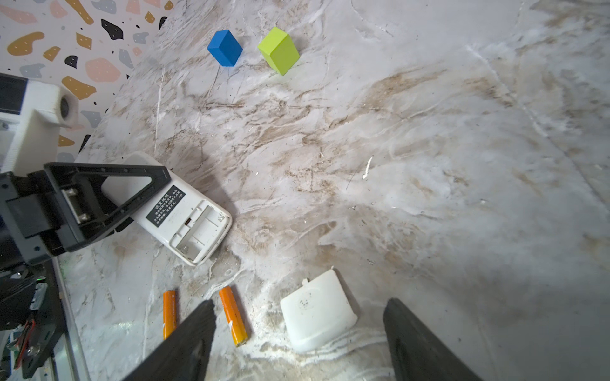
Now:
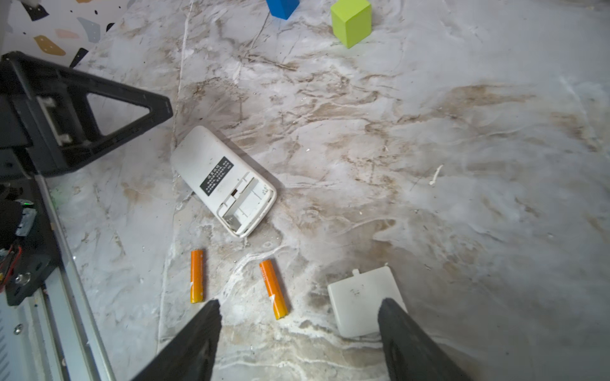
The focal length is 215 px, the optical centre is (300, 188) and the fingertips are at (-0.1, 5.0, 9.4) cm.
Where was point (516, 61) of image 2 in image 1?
[425, 43]
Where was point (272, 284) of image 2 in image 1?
[230, 311]
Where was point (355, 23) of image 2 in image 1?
[279, 52]
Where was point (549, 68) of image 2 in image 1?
[454, 40]
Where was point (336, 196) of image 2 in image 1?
[283, 210]
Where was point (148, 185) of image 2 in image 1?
[133, 240]
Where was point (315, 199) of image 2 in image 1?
[265, 218]
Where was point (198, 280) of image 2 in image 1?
[170, 321]
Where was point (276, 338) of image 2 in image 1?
[240, 367]
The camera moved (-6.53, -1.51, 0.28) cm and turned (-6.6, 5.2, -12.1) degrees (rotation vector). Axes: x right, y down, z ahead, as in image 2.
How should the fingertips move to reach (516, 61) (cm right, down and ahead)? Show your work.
Match in image 1: (425, 43)
Lens distortion: small
With the camera's turn undone = (425, 43) rotated by (6.6, -5.2, 12.1) degrees = (439, 43)
Disparity in x = 439 - 516 = -77 px
Pixels from centre = 439 - 300 = 139 px
Depth = (focal length * move right - pixels from centre * move ahead) / disparity = (215 * (-6.53) - 139 * 0.28) / (-77) = (-1403.95 - 38.92) / (-77) = -1442.87 / (-77) = 18.7 cm
Right of the camera: about 18.9 cm
Down from the camera: about -10.4 cm
From the fingertips = (right, down, depth) - fingertips = (18.9, -10.4, 18.7) - (-0.1, 5.0, 9.4) = (19.0, -15.4, 9.3) cm
Between the fingers? no
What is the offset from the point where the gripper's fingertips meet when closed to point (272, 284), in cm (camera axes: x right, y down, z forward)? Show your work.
Match in image 1: (230, 311)
Lens distortion: small
With the camera's turn undone = (230, 311) rotated by (6.6, -5.2, 12.1) degrees = (191, 265)
Disparity in x = 191 - 272 = -81 px
Pixels from centre = 191 - 300 = -109 px
Depth = (focal length * move right - pixels from centre * move ahead) / disparity = (215 * (-6.53) - (-109) * 0.28) / (-81) = (-1403.95 - (-30.52)) / (-81) = -1373.43 / (-81) = 17.0 cm
Right of the camera: about -2.2 cm
Down from the camera: about 7.1 cm
From the fingertips = (right, down, depth) - fingertips = (-2.2, 7.1, 17.0) - (-0.1, 5.0, 9.4) = (-2.1, 2.1, 7.6) cm
Between the fingers? no
